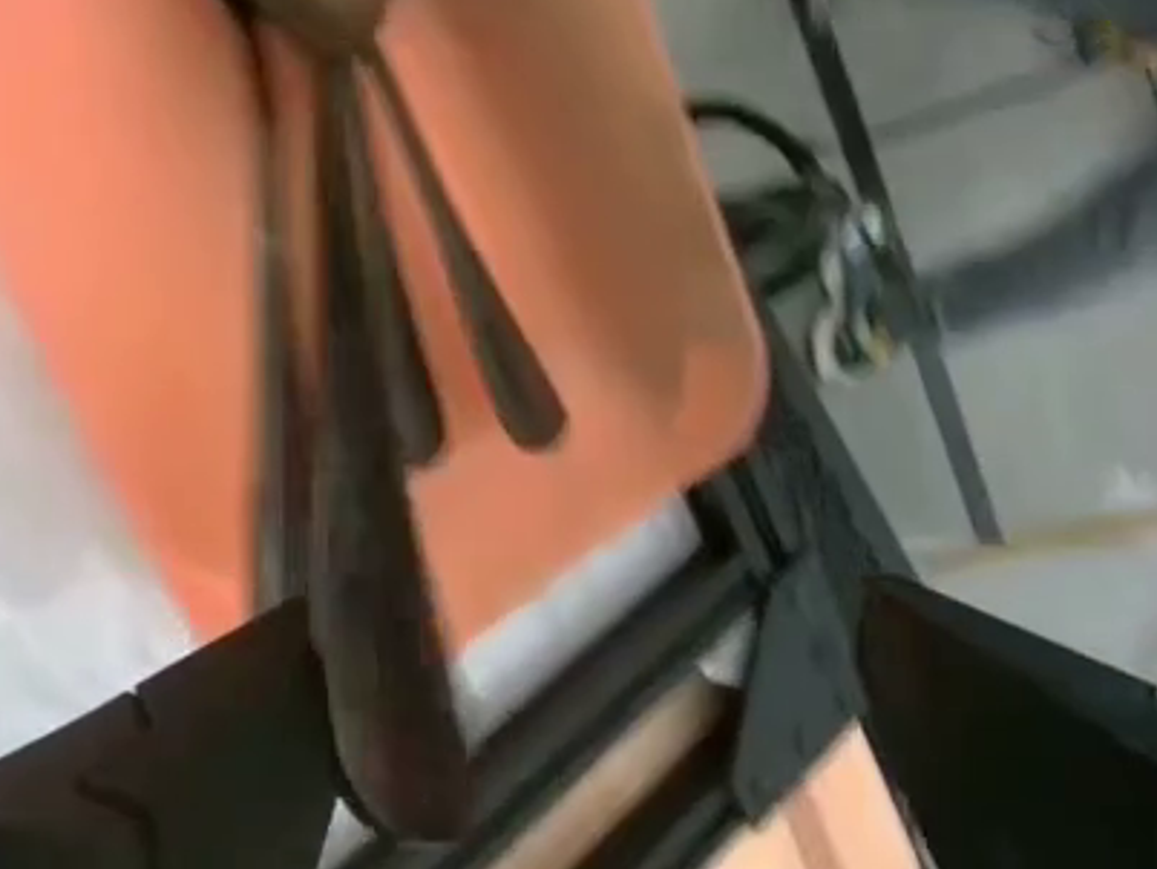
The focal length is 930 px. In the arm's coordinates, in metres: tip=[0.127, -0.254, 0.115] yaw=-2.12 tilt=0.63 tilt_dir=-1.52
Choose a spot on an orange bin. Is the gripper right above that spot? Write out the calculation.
Orange bin: pixel (545, 128)
Going straight down, the gripper lands at: (289, 521)
Error right in the image ≈ 0.052 m
Error up in the image ≈ 0.092 m
Image right, in the arm's axes = (cos(yaw), sin(yaw)) = (cos(-2.12), sin(-2.12)) = (-0.522, -0.853)
Image up, in the arm's axes = (-sin(yaw), cos(yaw)) = (0.853, -0.522)
Move = error right * image right + error up * image up = 0.052 * (-0.522, -0.853) + 0.092 * (0.853, -0.522) = (0.051, -0.092) m
New position = tip + move = (0.127, -0.254) + (0.051, -0.092) = (0.178, -0.346) m
Distance to move = sqrt(0.051^2 + (-0.092)^2) = 0.105 m
Lined up (within 0.02 m)? 0.105 >= 0.02, so no
